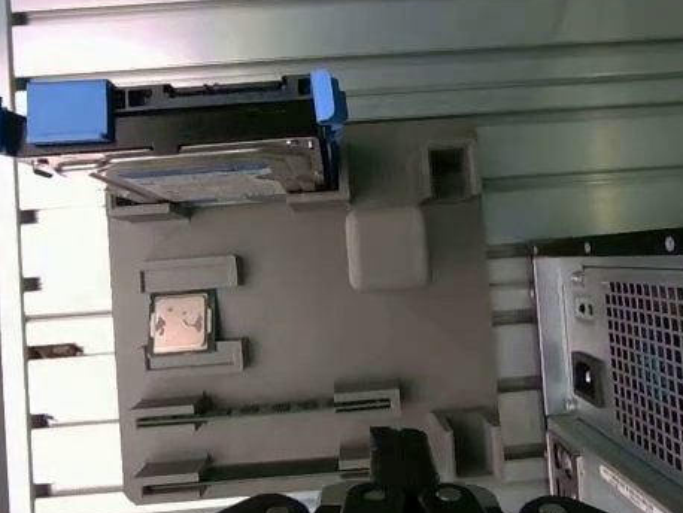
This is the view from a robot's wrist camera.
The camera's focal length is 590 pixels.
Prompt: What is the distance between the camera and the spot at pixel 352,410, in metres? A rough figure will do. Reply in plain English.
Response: The z-distance from the camera to the spot at pixel 352,410 is 0.32 m.

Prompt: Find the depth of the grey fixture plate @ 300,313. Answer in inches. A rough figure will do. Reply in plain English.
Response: From where the picture was taken, the grey fixture plate @ 300,313 is about 13 in away.

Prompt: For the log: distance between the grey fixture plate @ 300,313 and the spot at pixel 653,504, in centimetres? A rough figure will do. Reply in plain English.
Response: The spot at pixel 653,504 lies at a distance from the grey fixture plate @ 300,313 of about 19 cm.

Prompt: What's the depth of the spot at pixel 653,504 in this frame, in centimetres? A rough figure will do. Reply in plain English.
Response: The range from the camera to the spot at pixel 653,504 is 22 cm.

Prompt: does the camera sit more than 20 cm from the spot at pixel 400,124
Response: Yep.

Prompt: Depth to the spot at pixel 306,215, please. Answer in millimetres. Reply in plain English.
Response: The range from the camera to the spot at pixel 306,215 is 340 mm.

